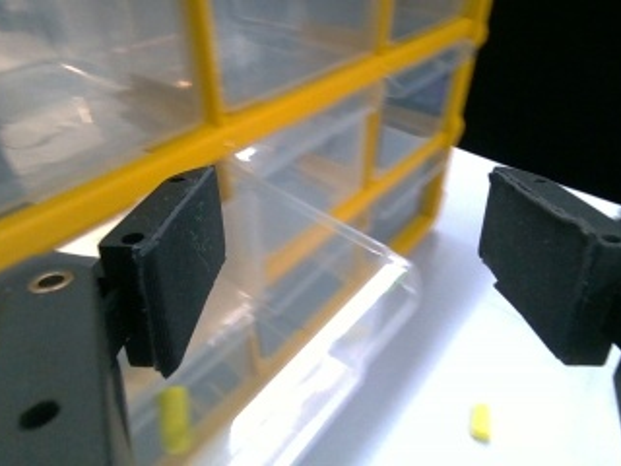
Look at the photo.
Distance between pixel (x=162, y=179) and pixel (x=385, y=90) please
Use inches.
6.1in
Distance between pixel (x=457, y=111) and pixel (x=453, y=193) please
Use inches.
6.5in
Distance between pixel (x=391, y=133) and pixel (x=144, y=133) please
Use inches.
7.6in
depth of pixel (x=385, y=90)
Use inches.
10.1in
camera to pixel (x=162, y=179) distance pls
Use inches.
6.3in
How far into the scene is pixel (x=457, y=111), counting from the camera? Use inches.
14.5in
Depth to pixel (x=497, y=299), please. Use inches.
15.1in
How far does pixel (x=391, y=133) lie from the point of view of this shot? Use inches.
12.0in
